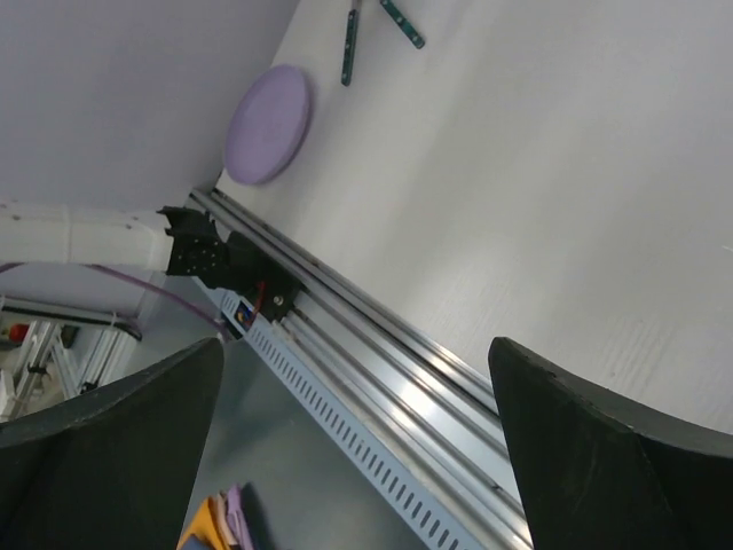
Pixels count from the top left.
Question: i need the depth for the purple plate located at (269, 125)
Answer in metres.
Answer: 0.720 m

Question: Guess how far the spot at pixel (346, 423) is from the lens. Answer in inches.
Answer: 19.4 in

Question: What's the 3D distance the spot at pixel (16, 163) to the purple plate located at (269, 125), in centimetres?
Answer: 38.7 cm

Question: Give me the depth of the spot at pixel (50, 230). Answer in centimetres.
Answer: 44.6 cm

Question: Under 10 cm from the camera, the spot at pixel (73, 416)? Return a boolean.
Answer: true

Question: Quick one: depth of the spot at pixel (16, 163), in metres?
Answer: 0.676 m

